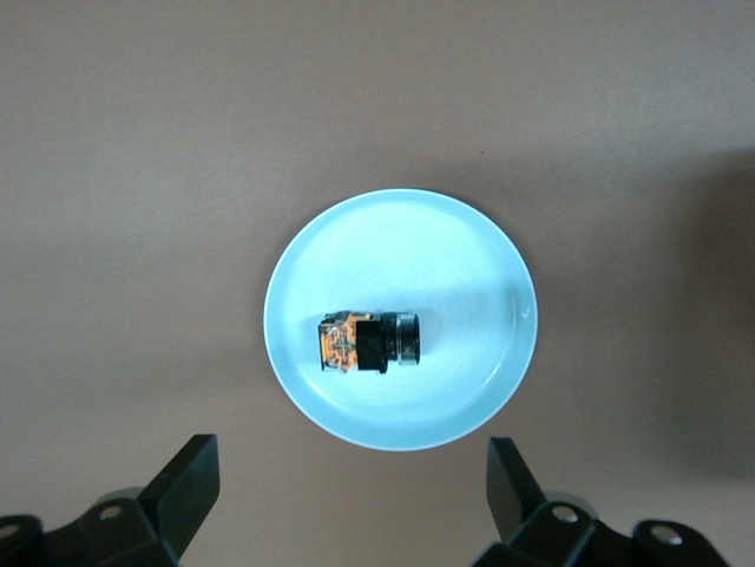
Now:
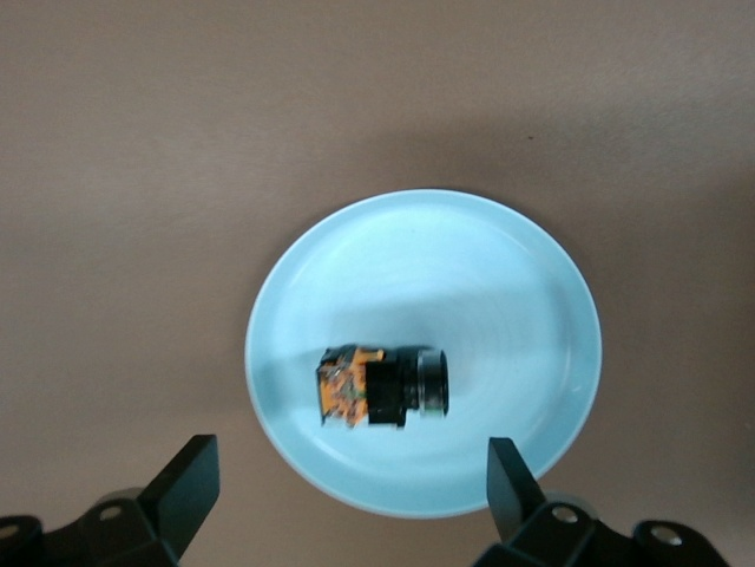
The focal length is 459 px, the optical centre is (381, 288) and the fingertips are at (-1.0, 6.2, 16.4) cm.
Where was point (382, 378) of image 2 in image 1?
[369, 333]
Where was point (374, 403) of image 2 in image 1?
[362, 353]
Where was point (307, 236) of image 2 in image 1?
[312, 224]
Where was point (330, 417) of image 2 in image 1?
[329, 364]
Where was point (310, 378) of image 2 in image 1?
[314, 334]
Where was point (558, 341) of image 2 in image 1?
[506, 311]
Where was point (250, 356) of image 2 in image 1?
[267, 318]
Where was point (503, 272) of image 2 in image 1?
[463, 255]
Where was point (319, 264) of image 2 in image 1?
[321, 246]
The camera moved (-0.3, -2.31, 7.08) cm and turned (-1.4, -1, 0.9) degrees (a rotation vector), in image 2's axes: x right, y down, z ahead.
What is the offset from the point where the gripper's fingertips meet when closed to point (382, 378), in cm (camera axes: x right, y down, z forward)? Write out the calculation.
In image 1: (369, 333)
Lens distortion: small
Without the rotation = (369, 333) rotated by (1.4, 1, -0.9) degrees = (378, 322)
Shift in y = 322 − 378 = -56 px
Pixels from centre = 322 − 288 = 34 px
Depth = (focal length × move down − pixels from centre × move ahead) ÷ shift = (459 × (-2.31) − 34 × 7.08) ÷ (-56) = (-1060.29 − 240.72) ÷ (-56) = -1301.01 ÷ (-56) = 23.2 cm
Right of the camera = (x − centre x) × depth ÷ focal length = (382 − 381) × 23.2 ÷ 459 = 0.1 cm
Down from the camera = (y − centre y) × depth ÷ focal length = (378 − 288) × 23.2 ÷ 459 = 4.5 cm
Offset = (right, down, depth) − fingertips = (0.1, 4.5, 23.2) − (-1.0, 6.2, 16.4) = (1.1, -1.7, 6.8) cm
If I closed now, would that point be between the fingertips? no
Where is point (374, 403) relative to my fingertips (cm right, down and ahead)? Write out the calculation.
In image 1: (362, 353)
Lens distortion: small
Without the rotation = (362, 353) rotated by (1.4, 1, -0.9) degrees = (371, 342)
Shift in y = 342 − 403 = -61 px
Pixels from centre = 342 − 288 = 54 px
Depth = (focal length × move down − pixels from centre × move ahead) ÷ shift = (459 × (-2.31) − 54 × 7.08) ÷ (-61) = (-1060.29 − 382.32) ÷ (-61) = -1442.61 ÷ (-61) = 23.6 cm
Right of the camera = (x − centre x) × depth ÷ focal length = (374 − 381) × 23.6 ÷ 459 = -0.4 cm
Down from the camera = (y − centre y) × depth ÷ focal length = (403 − 288) × 23.6 ÷ 459 = 5.9 cm
Offset = (right, down, depth) − fingertips = (-0.4, 5.9, 23.6) − (-1.0, 6.2, 16.4) = (0.6, -0.3, 7.2) cm
If I closed now, would that point be between the fingertips? no
